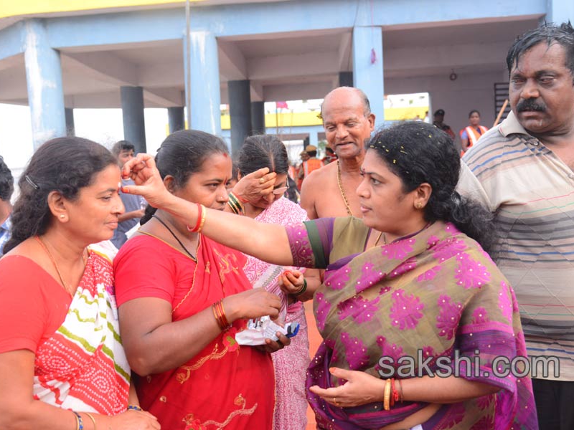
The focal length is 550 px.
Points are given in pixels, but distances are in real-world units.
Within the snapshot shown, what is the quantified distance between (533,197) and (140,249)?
5.00 feet

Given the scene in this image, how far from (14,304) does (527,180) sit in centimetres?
191

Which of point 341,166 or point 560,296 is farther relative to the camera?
point 341,166

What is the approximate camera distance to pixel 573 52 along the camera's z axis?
2247 millimetres

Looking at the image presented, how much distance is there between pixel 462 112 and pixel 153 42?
336 inches

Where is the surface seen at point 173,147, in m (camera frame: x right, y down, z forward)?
(-0.43, -0.26, 2.10)

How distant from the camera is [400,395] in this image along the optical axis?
65.8 inches

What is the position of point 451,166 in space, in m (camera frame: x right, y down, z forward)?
(0.53, -0.16, 1.77)

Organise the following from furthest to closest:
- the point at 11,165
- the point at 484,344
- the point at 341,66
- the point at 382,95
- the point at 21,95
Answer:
the point at 11,165, the point at 21,95, the point at 341,66, the point at 382,95, the point at 484,344

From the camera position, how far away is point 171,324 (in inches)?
69.6

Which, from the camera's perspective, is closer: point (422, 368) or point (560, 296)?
point (422, 368)

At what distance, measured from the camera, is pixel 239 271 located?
7.30ft

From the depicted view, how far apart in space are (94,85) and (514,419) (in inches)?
540

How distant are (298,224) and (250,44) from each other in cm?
935

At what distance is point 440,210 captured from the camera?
5.79ft

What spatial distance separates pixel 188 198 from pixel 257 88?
12.8m

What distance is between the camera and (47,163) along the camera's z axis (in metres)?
1.73

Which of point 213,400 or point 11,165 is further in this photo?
point 11,165

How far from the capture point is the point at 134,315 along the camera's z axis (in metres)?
1.76

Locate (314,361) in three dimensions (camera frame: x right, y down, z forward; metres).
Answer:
(0.10, 0.51, 1.92)

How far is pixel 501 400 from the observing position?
175 cm

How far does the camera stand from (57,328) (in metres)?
1.63

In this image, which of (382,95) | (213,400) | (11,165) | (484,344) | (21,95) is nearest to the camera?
(484,344)
